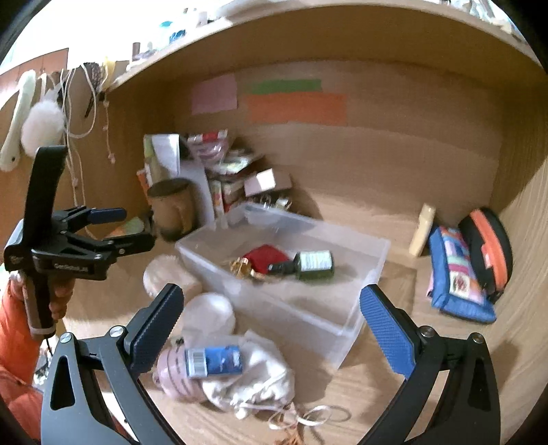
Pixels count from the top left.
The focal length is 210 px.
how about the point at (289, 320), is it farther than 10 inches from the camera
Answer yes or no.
No
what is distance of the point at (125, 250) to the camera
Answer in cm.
Approximately 15.6 centimetres.
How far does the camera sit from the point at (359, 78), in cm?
27.7 centimetres, roughly.
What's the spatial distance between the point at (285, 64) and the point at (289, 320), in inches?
Roughly 16.8 inches in a straight line.
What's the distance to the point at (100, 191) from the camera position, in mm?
Roughly 367 millimetres.
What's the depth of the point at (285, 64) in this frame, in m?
I'd estimate 0.320 metres.
